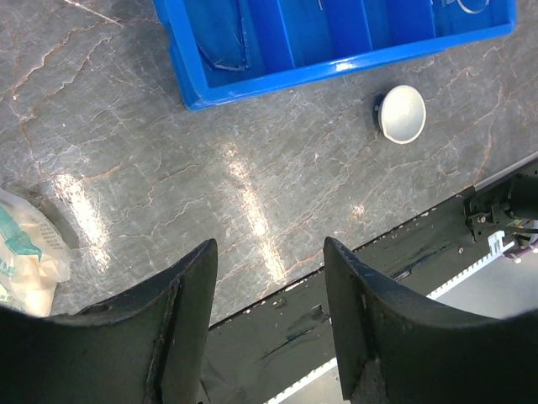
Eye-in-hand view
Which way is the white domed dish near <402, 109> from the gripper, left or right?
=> Going by the photo, right.
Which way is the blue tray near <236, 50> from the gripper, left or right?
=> Going by the photo, left.
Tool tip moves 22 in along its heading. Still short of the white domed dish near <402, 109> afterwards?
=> No.
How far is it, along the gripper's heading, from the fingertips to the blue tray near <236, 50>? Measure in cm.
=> 22.9 cm more.
